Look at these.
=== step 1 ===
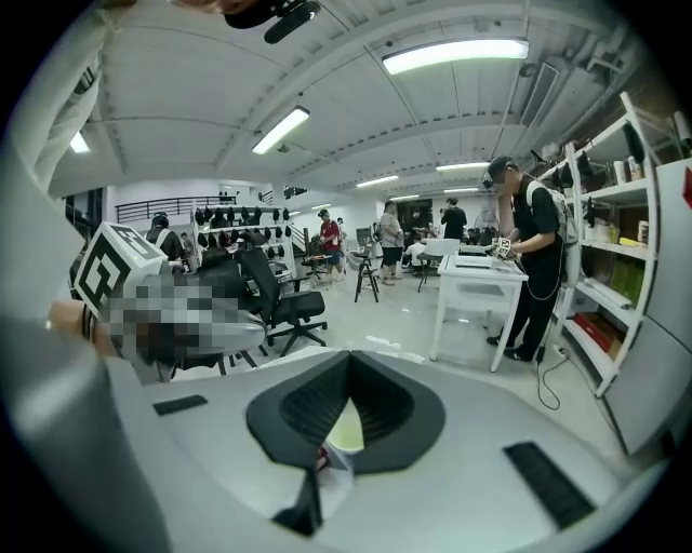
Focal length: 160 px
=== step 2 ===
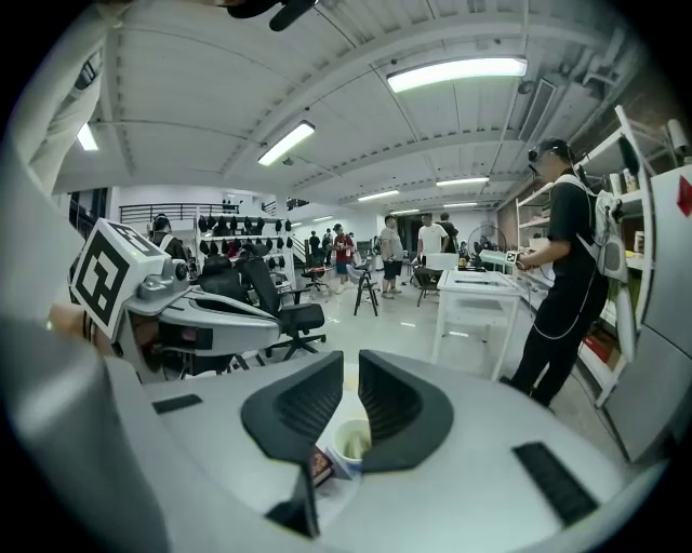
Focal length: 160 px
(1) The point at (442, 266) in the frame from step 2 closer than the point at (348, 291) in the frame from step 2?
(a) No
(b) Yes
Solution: b
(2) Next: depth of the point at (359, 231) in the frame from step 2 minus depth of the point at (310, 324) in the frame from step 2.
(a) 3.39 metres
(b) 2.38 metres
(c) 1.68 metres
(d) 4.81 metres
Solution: a
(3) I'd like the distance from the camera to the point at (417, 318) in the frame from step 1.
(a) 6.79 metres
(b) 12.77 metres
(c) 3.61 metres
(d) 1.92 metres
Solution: d
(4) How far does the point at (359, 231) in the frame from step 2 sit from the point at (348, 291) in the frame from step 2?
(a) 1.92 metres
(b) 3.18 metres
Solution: a
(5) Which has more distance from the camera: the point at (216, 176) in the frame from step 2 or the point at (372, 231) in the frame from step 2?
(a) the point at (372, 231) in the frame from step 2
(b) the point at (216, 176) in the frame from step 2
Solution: a
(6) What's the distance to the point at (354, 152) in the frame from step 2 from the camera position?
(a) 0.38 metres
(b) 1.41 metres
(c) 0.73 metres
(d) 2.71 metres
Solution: d
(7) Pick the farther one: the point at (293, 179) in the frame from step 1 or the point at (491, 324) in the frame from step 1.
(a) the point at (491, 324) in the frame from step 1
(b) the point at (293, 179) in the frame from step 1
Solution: b
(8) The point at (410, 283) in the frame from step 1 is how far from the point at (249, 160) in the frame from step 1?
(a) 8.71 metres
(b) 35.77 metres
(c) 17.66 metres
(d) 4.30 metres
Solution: d
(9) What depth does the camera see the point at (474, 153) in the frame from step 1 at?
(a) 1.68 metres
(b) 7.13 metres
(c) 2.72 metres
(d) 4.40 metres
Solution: c
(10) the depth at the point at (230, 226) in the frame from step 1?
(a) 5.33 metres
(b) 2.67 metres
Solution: b
